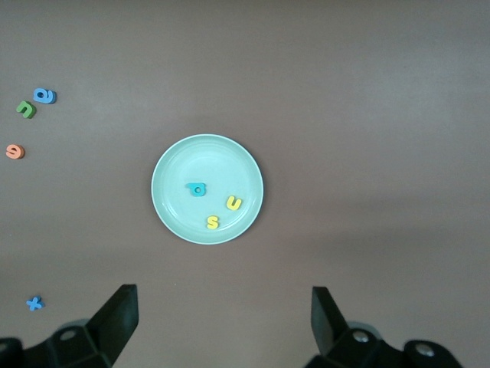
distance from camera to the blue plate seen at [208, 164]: 542 mm
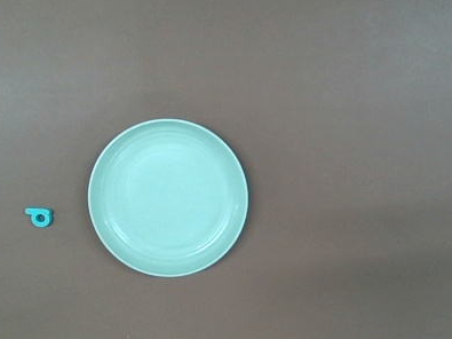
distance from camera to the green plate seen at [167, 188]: 571 mm
